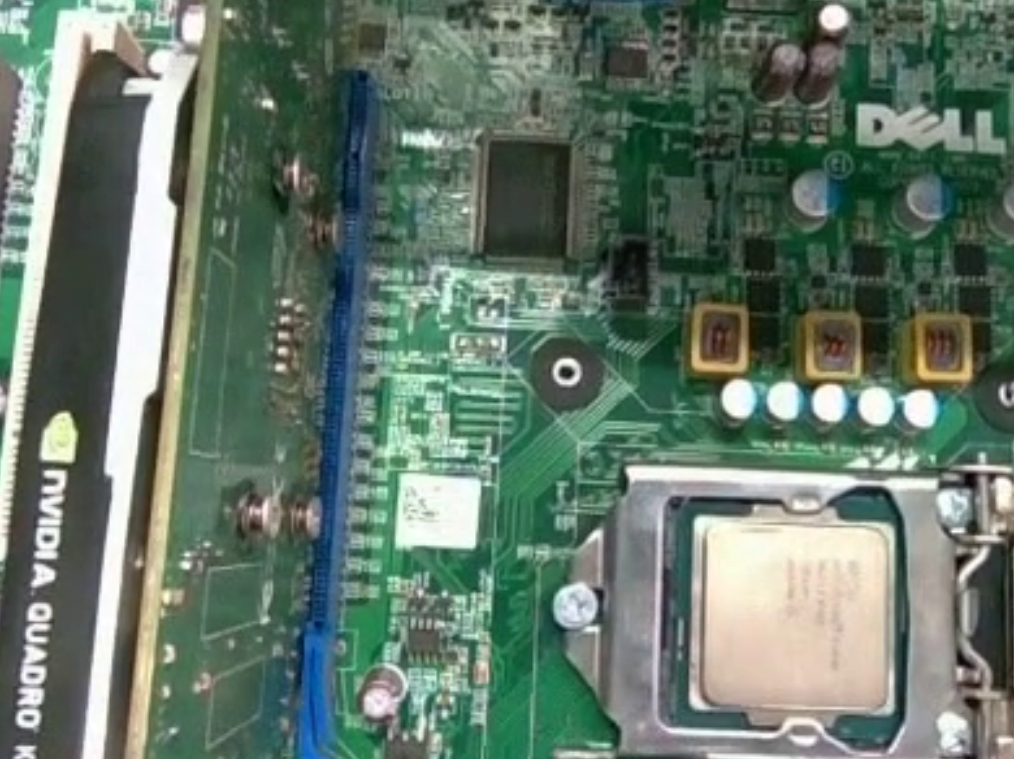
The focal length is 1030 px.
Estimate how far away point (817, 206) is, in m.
0.169
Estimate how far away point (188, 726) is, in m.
0.103
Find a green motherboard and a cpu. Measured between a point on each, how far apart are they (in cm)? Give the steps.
Green motherboard: pixel (526, 401), depth: about 17.0 cm
Cpu: pixel (796, 614), depth: about 16.2 cm
Gap across the image: about 5.4 cm
Depth gap = 17.0 - 16.2 = 0.8 cm
Straight-line distance = sqrt(gap across the image^2 + depth gap^2) = sqrt(5.4^2 + 0.8^2) = 5.5 cm
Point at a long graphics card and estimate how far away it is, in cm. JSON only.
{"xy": [84, 531], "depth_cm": 9.5}
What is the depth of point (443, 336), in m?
0.171
